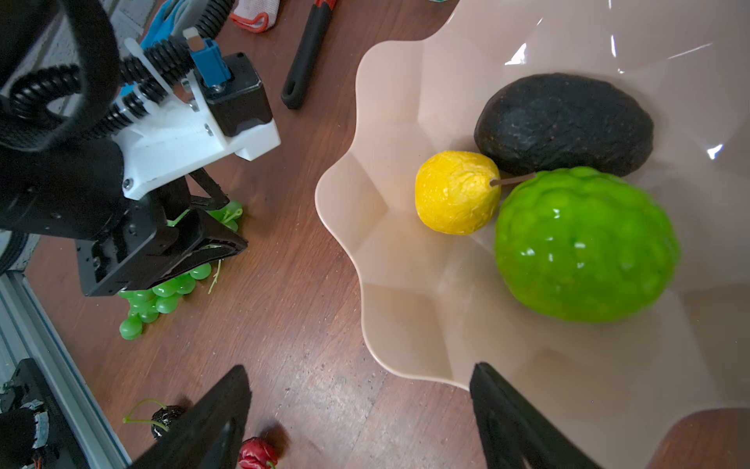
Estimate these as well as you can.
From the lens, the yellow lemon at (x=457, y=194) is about 0.152 meters away.
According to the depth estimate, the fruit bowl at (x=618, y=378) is 0.127 meters from the camera.
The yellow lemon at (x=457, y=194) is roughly 0.050 meters across.
